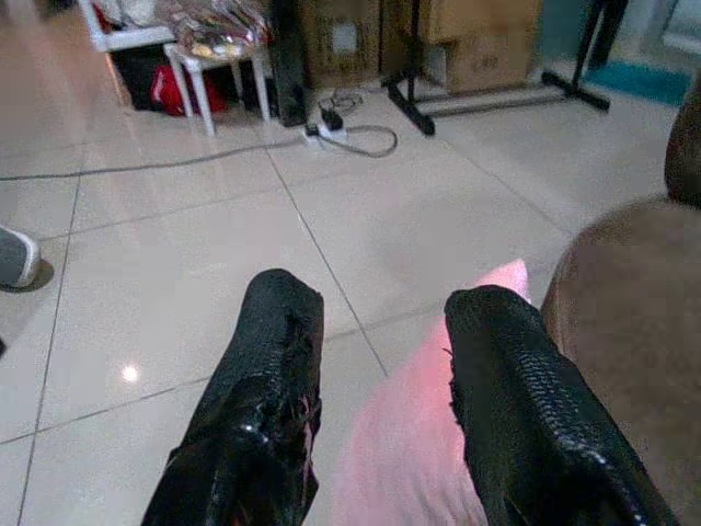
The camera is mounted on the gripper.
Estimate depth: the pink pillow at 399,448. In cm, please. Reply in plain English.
Measured from the camera, the pink pillow at 399,448 is 39.1 cm away.

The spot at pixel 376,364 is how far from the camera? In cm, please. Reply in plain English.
The depth of the spot at pixel 376,364 is 77.3 cm.

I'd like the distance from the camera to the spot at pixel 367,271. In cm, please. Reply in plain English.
The spot at pixel 367,271 sits 93.6 cm from the camera.

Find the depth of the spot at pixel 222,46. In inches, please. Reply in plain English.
The range from the camera to the spot at pixel 222,46 is 50.1 in.

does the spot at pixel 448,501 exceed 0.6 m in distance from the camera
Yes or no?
no

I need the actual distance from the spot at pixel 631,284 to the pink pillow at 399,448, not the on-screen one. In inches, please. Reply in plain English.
The distance of the spot at pixel 631,284 from the pink pillow at 399,448 is about 9.5 in.

